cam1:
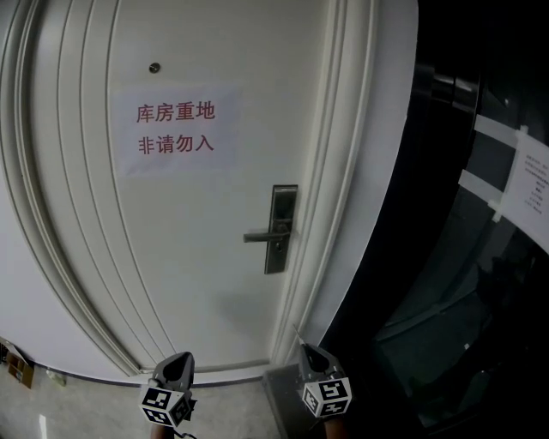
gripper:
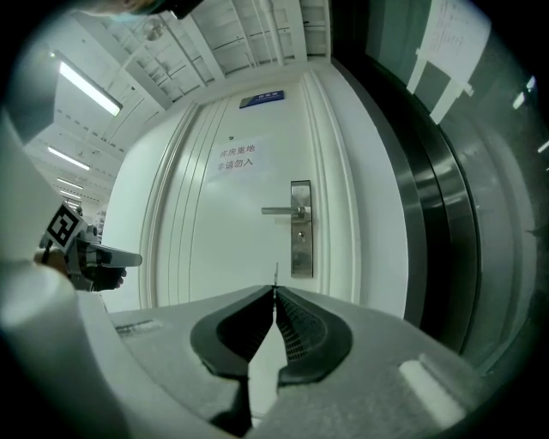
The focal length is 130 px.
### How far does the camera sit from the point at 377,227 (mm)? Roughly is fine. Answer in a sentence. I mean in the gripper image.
Relative to the camera, the point at 377,227 sits at a depth of 314 millimeters.

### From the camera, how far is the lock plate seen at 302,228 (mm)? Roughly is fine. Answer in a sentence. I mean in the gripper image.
The picture puts the lock plate seen at 302,228 at a depth of 394 millimeters.

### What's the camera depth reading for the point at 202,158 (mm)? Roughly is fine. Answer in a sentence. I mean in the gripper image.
The estimated depth of the point at 202,158 from the camera is 601 millimeters.

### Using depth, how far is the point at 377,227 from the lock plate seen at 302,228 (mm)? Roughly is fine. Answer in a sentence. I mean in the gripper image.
Measured in 3D, the distance from the point at 377,227 to the lock plate seen at 302,228 is 225 millimeters.

